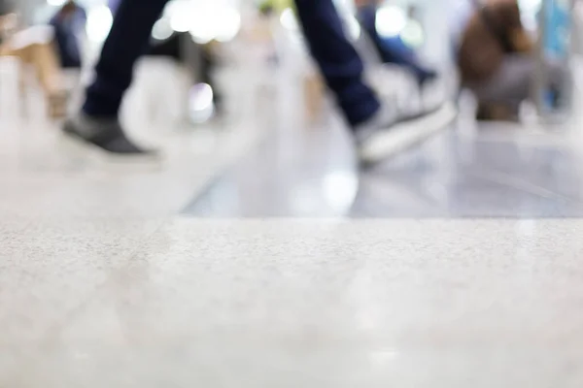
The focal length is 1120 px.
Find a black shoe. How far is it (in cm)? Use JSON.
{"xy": [104, 136], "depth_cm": 310.2}
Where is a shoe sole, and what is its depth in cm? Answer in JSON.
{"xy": [101, 152], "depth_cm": 314.9}
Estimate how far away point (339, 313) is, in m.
1.741
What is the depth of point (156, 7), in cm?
293.0
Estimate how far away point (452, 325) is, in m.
1.704
